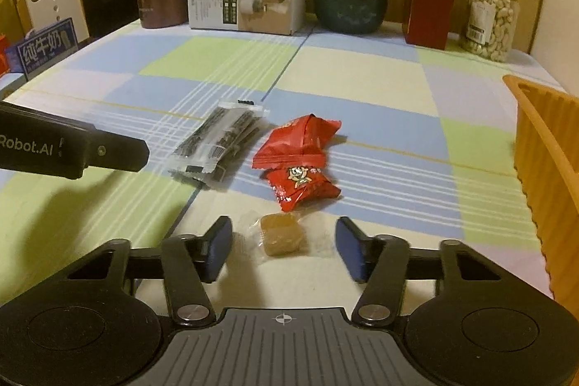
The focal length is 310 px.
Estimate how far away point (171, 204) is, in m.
0.191
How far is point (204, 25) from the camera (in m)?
0.487
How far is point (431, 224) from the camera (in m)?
0.172
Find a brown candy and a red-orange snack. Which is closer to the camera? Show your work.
Brown candy: pixel (282, 235), depth ≈ 15.5 cm
Red-orange snack: pixel (294, 185), depth ≈ 18.2 cm
Depths: 15.5 < 18.2
Closer: brown candy
